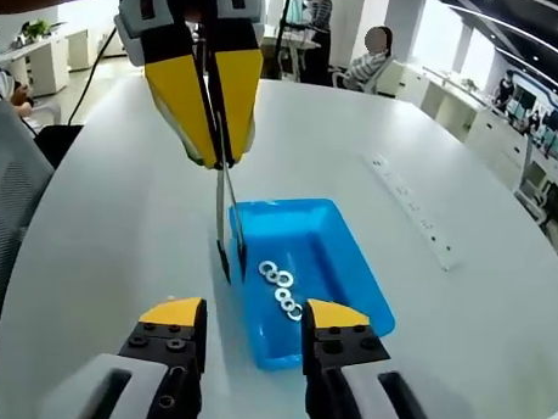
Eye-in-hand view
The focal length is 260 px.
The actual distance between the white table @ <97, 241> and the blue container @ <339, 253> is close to 278 mm.
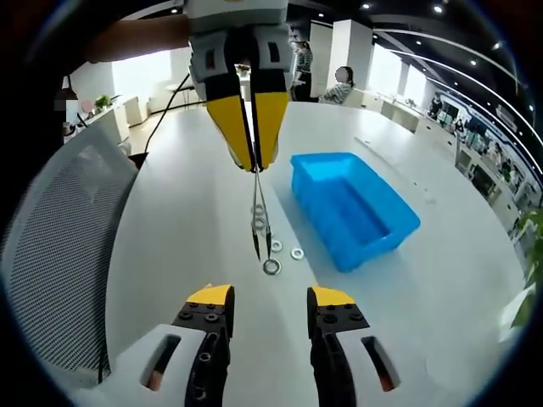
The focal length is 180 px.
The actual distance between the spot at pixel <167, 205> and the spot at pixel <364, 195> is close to 305 mm.
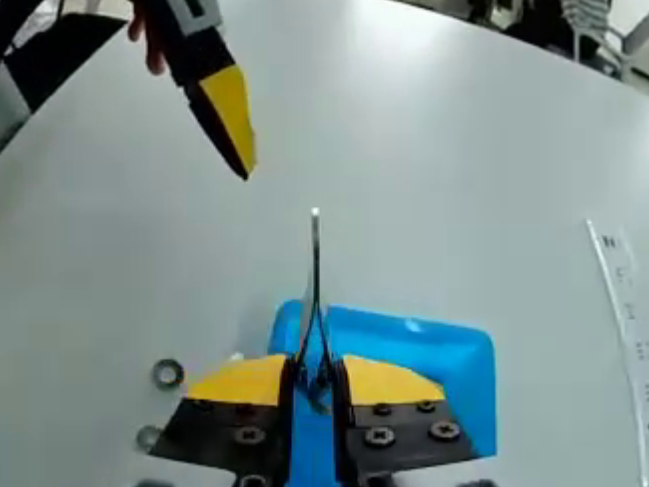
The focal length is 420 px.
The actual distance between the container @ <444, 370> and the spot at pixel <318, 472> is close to 98 mm.
